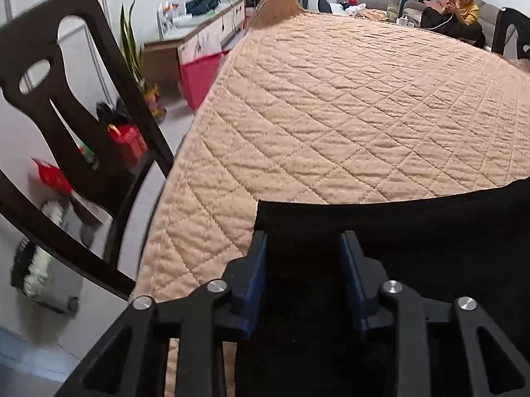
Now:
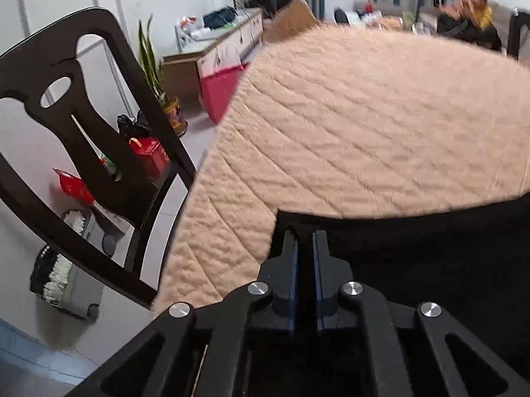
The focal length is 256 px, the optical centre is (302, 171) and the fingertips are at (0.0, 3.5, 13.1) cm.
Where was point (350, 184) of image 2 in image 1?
[334, 170]
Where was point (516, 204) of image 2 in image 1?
[504, 195]
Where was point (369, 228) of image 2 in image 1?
[354, 215]
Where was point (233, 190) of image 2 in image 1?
[213, 175]
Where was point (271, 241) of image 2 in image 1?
[253, 229]
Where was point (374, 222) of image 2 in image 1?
[359, 209]
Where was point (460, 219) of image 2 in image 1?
[446, 208]
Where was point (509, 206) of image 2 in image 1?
[495, 197]
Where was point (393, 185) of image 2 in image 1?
[378, 172]
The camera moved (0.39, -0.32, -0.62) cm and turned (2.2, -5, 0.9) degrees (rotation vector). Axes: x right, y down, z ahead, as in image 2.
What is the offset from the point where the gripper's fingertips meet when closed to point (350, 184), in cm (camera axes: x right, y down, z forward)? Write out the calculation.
Match in image 1: (334, 170)
Lens distortion: small
With the camera's turn undone = (334, 170) rotated by (-2.2, 5, -0.9) degrees = (357, 179)
Shift in x = 357 - 350 = 7 px, too small to triangulate
Estimated depth ≈ 18.1 cm
Right of the camera = (x - centre x) · depth / focal length = (350 - 302) · 18.1 / 256 = 3.4 cm
Down from the camera = (y - centre y) · depth / focal length = (184 - 171) · 18.1 / 256 = 0.9 cm
Offset = (right, down, depth) - fingertips = (3.4, 0.9, 18.1) - (0.0, 3.5, 13.1) = (3.4, -2.6, 5.0) cm
Between the fingers? no
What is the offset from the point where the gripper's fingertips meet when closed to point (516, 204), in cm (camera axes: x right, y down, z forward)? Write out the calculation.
Match in image 1: (504, 195)
Lens distortion: too large to triangulate
Estimated depth ≈ 14.7 cm
Right of the camera ≈ 16.8 cm
Down from the camera ≈ 2.6 cm
Offset = (right, down, depth) - fingertips = (16.8, 2.6, 14.7) - (0.0, 3.5, 13.1) = (16.8, -0.9, 1.6) cm
Between the fingers? no
